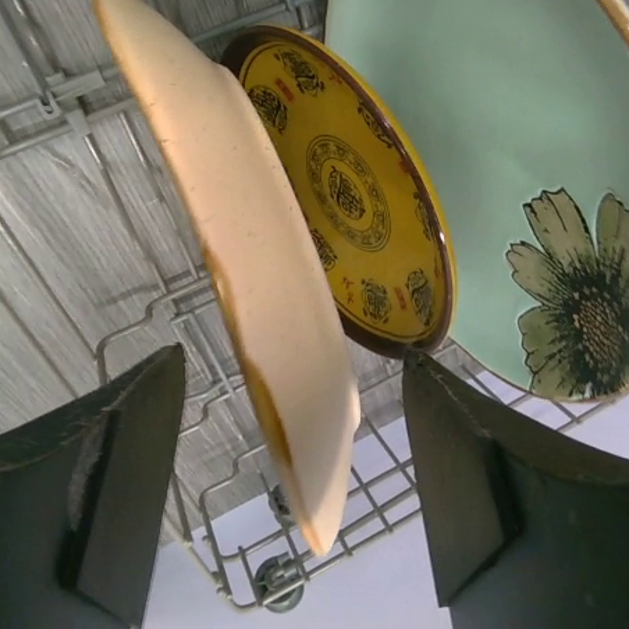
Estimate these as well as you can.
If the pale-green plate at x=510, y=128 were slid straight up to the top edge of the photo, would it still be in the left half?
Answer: no
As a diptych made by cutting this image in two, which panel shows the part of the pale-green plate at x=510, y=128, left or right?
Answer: right
